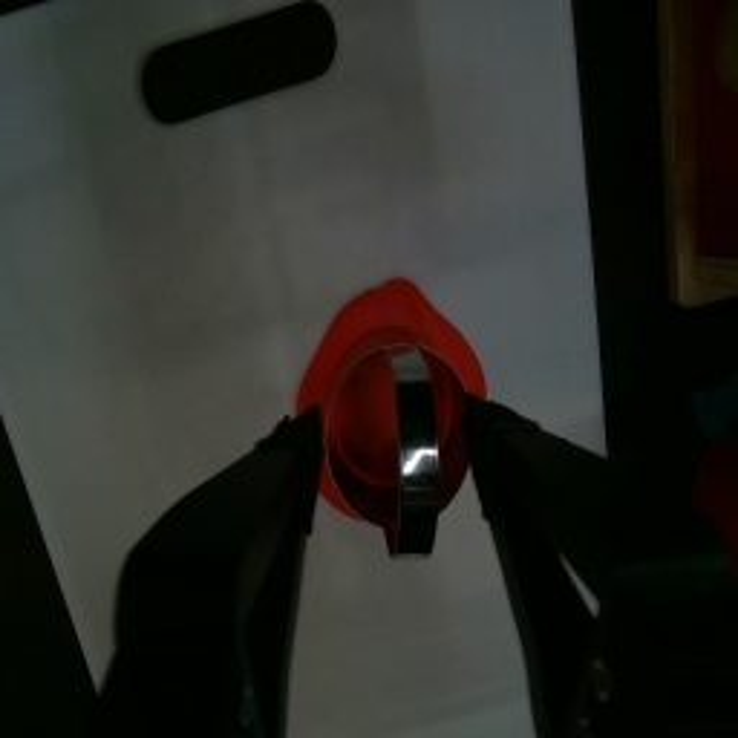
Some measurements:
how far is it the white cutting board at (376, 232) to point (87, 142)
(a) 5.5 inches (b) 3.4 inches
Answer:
a
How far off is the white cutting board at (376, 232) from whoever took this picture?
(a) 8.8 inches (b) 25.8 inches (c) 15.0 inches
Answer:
a
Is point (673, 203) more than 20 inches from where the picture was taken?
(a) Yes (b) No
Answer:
b
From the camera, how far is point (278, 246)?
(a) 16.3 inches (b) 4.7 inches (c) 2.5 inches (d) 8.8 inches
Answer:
d
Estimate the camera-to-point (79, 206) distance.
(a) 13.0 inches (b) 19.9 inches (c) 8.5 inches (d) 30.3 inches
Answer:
c
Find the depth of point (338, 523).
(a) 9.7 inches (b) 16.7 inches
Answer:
a
